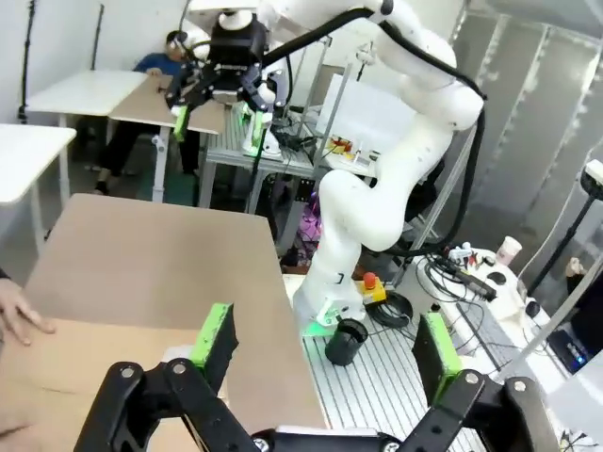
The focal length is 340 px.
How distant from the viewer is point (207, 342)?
109 millimetres

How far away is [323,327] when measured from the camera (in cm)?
75.6

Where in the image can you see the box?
[85, 363]

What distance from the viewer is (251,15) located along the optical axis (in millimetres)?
343

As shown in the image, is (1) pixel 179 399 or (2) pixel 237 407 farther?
(2) pixel 237 407

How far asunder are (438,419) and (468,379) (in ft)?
0.07

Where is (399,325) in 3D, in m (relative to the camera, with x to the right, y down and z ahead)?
(0.237, 0.214, 0.837)

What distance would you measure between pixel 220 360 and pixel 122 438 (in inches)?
1.97

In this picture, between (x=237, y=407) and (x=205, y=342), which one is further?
(x=237, y=407)

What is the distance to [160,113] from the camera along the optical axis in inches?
56.23

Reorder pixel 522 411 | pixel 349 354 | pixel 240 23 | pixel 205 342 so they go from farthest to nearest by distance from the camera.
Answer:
pixel 349 354 → pixel 240 23 → pixel 205 342 → pixel 522 411

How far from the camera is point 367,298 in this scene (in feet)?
2.82

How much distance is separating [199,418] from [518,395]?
3.48 inches

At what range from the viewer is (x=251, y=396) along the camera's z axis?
51.4cm

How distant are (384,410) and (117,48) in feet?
9.32

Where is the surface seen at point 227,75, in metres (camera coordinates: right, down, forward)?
(-0.101, -0.208, 0.382)

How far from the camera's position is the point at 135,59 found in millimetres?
2133

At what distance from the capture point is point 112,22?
191.3cm
